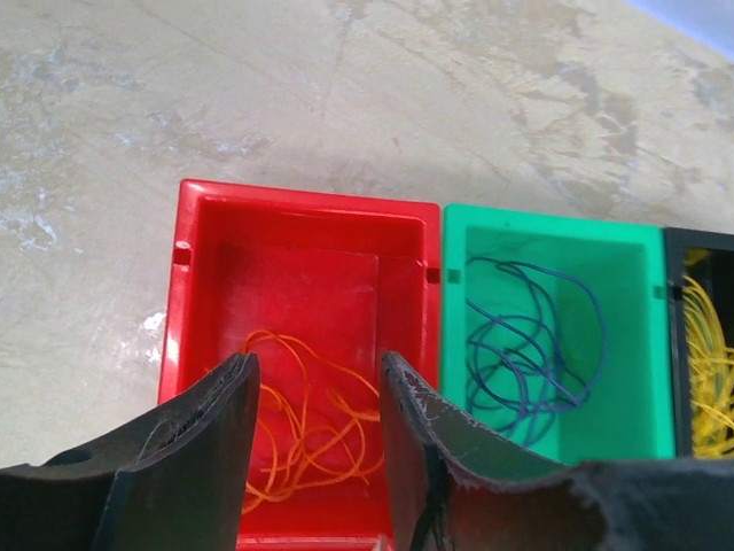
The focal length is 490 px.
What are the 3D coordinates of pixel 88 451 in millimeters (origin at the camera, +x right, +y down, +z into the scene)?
(-42, 27, 72)

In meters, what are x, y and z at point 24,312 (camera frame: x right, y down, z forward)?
(-0.186, 0.020, 0.256)

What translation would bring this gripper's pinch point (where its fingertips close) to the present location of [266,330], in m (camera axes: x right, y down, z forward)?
(-0.043, 0.005, 0.136)

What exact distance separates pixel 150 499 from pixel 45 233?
257 mm

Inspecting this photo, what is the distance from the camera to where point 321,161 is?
308 millimetres

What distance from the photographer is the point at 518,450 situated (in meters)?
0.075

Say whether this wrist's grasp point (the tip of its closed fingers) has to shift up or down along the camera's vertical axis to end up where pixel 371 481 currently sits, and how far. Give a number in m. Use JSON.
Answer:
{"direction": "down", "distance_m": 0.090}

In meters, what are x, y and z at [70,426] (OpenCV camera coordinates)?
(-0.159, 0.081, 0.253)

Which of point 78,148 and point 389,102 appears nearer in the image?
point 78,148

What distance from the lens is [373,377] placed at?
0.292 metres

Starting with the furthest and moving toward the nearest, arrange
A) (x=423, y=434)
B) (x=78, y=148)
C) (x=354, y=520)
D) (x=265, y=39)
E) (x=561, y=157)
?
(x=561, y=157), (x=265, y=39), (x=78, y=148), (x=354, y=520), (x=423, y=434)

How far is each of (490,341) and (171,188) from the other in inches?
8.41

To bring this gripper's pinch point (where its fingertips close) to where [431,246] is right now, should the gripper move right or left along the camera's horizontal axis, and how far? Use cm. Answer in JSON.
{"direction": "right", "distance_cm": 4.5}

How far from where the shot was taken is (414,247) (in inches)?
9.42

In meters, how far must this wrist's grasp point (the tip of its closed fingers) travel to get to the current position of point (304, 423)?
0.145

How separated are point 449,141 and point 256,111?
0.126 metres

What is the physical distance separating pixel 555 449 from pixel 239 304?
21.4 cm

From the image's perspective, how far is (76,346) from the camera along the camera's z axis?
26.0cm

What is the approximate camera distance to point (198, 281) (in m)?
0.215

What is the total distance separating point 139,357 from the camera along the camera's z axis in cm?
26.6

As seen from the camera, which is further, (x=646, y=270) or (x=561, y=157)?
(x=561, y=157)

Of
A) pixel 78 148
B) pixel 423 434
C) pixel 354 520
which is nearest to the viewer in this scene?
pixel 423 434

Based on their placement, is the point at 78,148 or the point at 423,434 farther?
the point at 78,148

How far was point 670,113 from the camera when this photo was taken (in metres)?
0.377

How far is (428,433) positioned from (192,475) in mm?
40

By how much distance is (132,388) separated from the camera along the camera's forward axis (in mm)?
263

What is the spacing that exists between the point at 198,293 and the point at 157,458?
0.155 m
